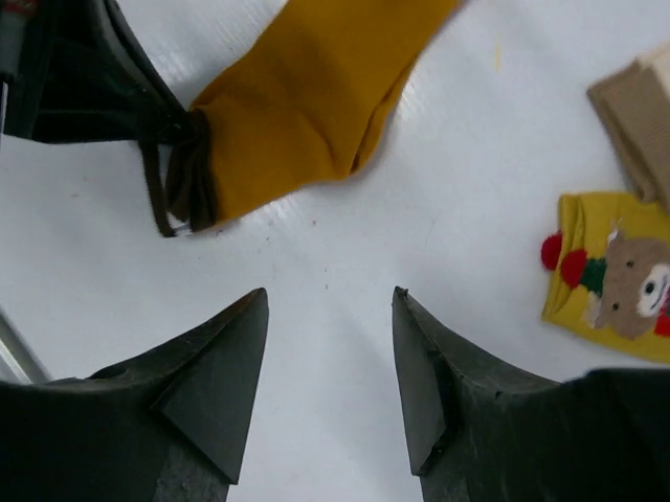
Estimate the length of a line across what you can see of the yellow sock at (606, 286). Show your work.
Physical span ≈ 7.7 cm
Opposite edges: (606, 194), (606, 344)
Span in the image = 344 - 194 = 150 px
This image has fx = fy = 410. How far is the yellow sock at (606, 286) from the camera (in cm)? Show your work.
Distance from the camera = focal length · physical span / span in the image = 410 · 7.7 / 150 = 21.0 cm
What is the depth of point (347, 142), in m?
0.232
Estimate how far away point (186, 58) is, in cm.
25.2
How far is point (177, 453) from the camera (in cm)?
7.1
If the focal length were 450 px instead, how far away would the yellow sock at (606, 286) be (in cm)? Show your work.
Distance from the camera = focal length · physical span / span in the image = 450 · 7.7 / 150 = 23.1 cm
